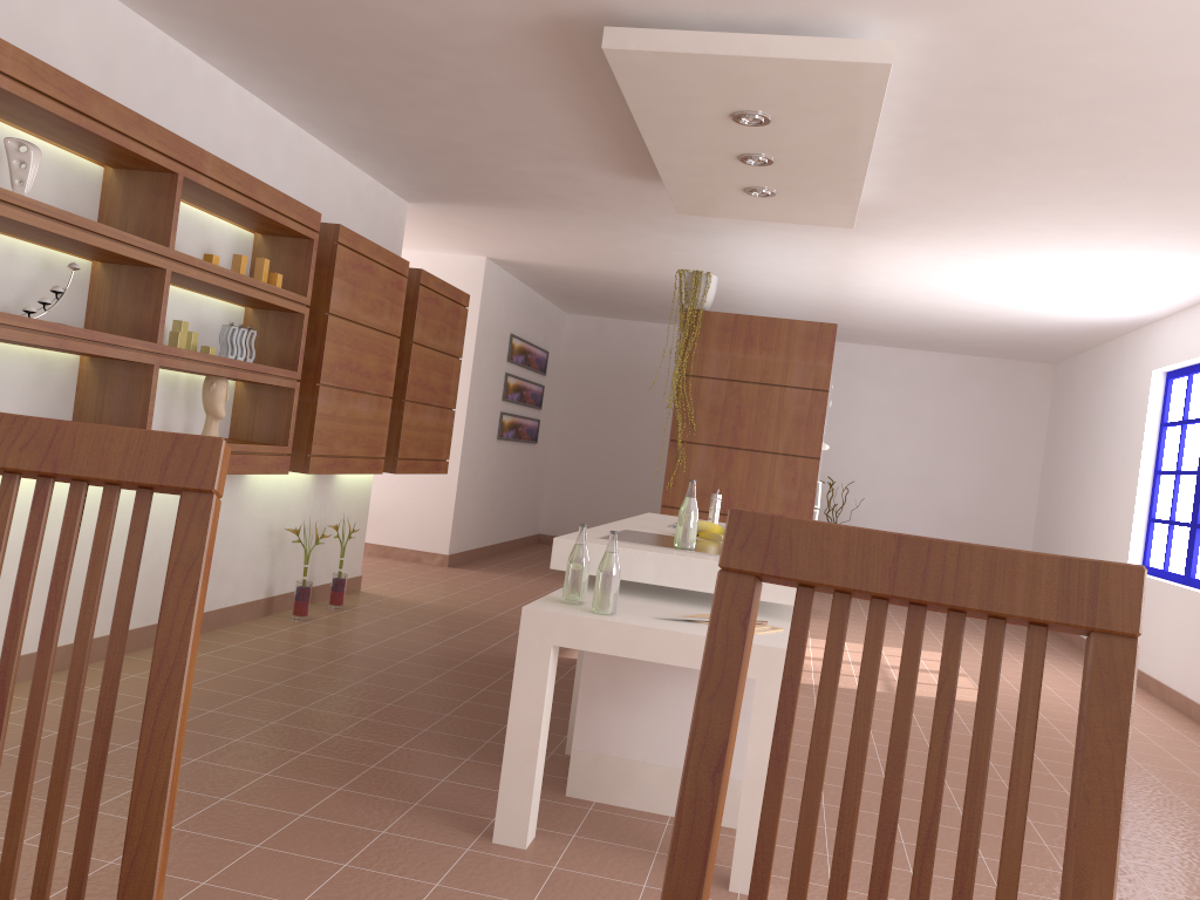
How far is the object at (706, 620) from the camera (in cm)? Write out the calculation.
Opposite edges: (670, 619), (768, 623)
Physical size ~ 27.9 cm
Size in the image = sqrt((768 - 670)**2 + (623 - 619)**2) = 98 px
Focal length ~ 1040 px
Distance = focal length * physical size / size in the image = 1040 * 27.9 / 98 = 296.1 cm
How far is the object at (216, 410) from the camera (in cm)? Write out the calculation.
Opposite edges: (216, 376), (211, 436)
Physical size ~ 25.1 cm
Size in the image = sqrt((216 - 211)**2 + (436 - 376)**2) = 60 px
Distance = focal length * physical size / size in the image = 1040 * 25.1 / 60 = 435.1 cm
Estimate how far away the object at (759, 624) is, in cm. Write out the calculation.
Opposite edges: (678, 618), (782, 629)
Physical size ~ 29.9 cm
Size in the image = sqrt((782 - 678)**2 + (629 - 618)**2) = 105 px
Distance = focal length * physical size / size in the image = 1040 * 29.9 / 105 = 296.2 cm
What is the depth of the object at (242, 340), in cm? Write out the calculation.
Opposite edges: (242, 326), (241, 360)
Physical size ~ 15.0 cm
Size in the image = sqrt((242 - 241)**2 + (360 - 326)**2) = 34 px
Distance = focal length * physical size / size in the image = 1040 * 15.0 / 34 = 458.8 cm
